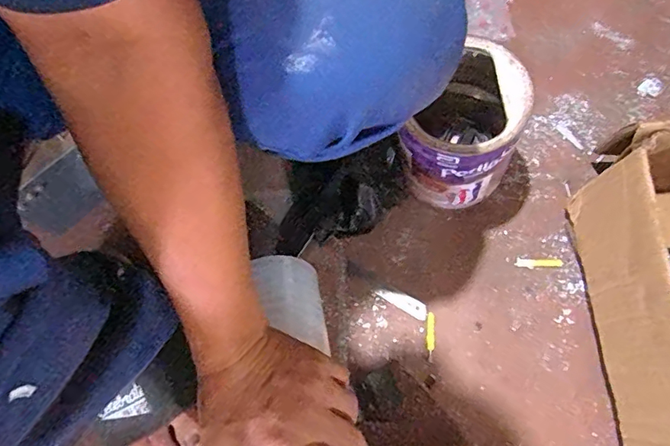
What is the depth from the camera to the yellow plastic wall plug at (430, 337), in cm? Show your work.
Edge pixels: (429, 311), (430, 357)
True span across the line of sight ≈ 4.9 cm
Span in pixels = √((430 - 429)² + (357 - 311)²) = 46 px
Focal length ≈ 490 px
Depth = focal length × true span / span in pixels = 490 × 4.9 / 46 = 52.2 cm
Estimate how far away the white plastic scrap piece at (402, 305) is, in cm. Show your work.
Edge pixels: (375, 290), (425, 319)
True span across the line of sight ≈ 6.6 cm
Span in pixels = √((425 - 375)² + (319 - 290)²) = 58 px
Depth = focal length × true span / span in pixels = 490 × 6.6 / 58 = 55.8 cm
